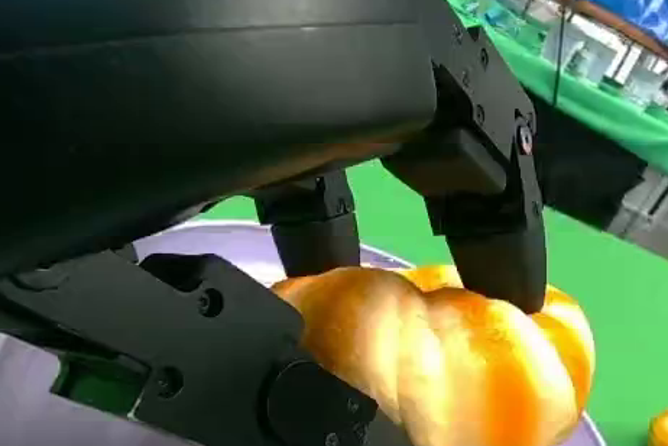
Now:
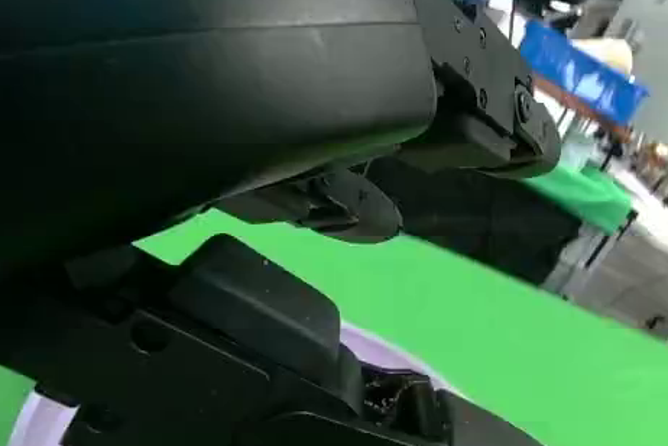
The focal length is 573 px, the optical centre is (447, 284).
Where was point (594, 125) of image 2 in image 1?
[662, 63]
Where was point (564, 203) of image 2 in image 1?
[627, 142]
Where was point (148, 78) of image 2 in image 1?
on the gripper
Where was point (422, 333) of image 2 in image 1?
hidden
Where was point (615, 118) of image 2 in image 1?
out of view
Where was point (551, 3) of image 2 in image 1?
out of view
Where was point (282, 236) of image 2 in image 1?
hidden
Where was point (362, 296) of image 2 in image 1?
[405, 228]
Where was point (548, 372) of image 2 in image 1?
[609, 312]
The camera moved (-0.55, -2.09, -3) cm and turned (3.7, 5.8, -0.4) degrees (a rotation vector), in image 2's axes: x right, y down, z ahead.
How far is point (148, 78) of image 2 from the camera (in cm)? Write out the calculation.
In image 1: it moves with the camera, so can't triangulate
Estimated depth ≈ 5.5 cm
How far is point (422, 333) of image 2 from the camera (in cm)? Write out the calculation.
In image 1: hidden, so can't triangulate
Estimated depth ≈ 39.4 cm
